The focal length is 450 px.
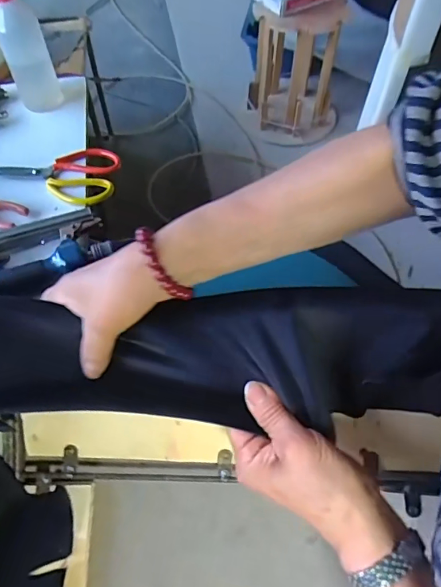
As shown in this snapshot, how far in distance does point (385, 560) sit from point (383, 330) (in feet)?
0.473

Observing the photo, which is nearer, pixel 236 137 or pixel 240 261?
pixel 240 261

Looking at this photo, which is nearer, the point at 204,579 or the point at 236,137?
the point at 204,579

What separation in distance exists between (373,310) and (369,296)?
0.063ft

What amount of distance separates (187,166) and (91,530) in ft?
3.262

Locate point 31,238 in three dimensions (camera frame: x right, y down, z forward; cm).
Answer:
(-24.6, -7.2, 57.4)

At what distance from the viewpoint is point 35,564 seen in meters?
0.373

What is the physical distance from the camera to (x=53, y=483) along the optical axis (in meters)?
0.380

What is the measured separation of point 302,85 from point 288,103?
0.075 metres

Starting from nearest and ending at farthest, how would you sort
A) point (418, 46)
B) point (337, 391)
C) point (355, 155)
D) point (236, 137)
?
point (355, 155)
point (337, 391)
point (418, 46)
point (236, 137)

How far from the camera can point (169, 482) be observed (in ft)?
1.249

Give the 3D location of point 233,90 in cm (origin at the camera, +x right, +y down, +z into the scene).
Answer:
(3.7, -60.7, 131.3)

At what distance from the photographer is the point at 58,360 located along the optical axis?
0.336m

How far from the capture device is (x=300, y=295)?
345 mm

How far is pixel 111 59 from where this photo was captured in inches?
52.58

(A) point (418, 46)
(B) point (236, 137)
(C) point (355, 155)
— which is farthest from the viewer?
(B) point (236, 137)

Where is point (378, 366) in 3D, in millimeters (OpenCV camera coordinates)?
(118, 54, 343)

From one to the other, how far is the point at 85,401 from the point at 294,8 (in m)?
0.987

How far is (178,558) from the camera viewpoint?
38.9 cm

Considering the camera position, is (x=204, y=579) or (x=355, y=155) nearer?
(x=355, y=155)

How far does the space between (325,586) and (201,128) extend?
1138 millimetres

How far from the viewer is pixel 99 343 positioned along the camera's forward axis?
327mm

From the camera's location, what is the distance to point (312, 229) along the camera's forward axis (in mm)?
340
